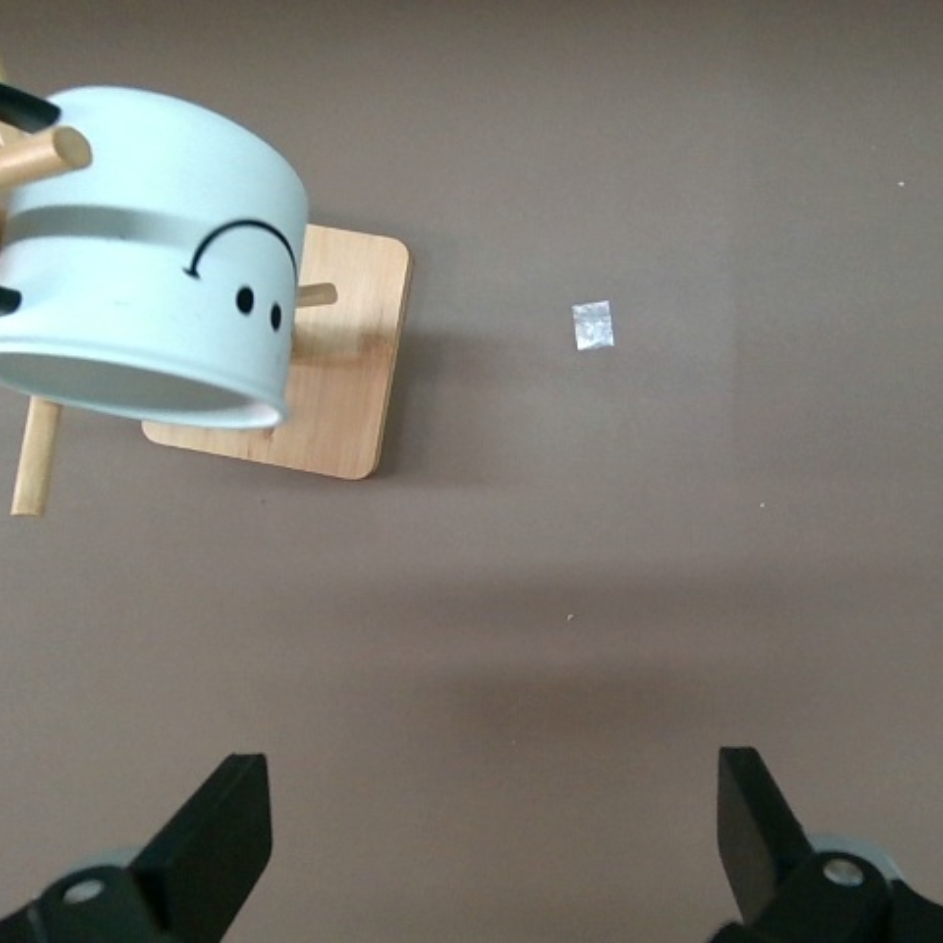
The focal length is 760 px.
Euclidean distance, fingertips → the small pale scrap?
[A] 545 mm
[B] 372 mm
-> [B] 372 mm
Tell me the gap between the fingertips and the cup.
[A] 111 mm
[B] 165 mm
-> [B] 165 mm
